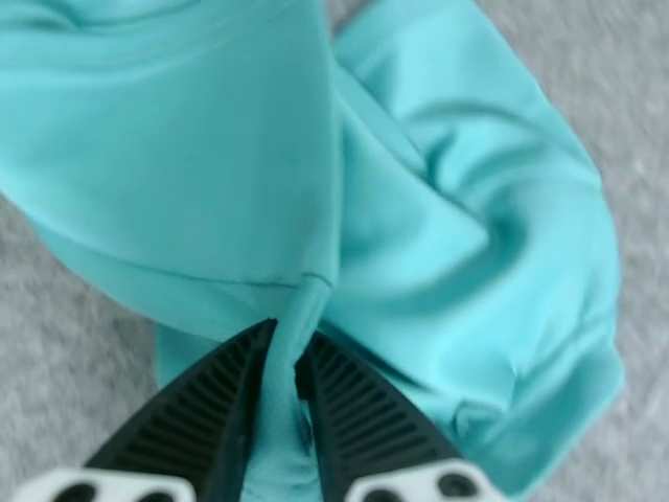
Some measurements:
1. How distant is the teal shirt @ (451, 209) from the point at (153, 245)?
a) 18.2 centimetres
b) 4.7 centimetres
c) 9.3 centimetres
c
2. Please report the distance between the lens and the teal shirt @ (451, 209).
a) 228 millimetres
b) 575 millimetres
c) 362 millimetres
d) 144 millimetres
d
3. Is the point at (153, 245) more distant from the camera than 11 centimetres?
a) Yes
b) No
a
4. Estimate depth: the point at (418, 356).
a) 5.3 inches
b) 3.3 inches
a
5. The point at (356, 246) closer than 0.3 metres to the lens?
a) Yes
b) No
a
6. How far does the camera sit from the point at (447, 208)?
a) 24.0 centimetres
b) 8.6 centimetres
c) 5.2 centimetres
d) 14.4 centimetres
d
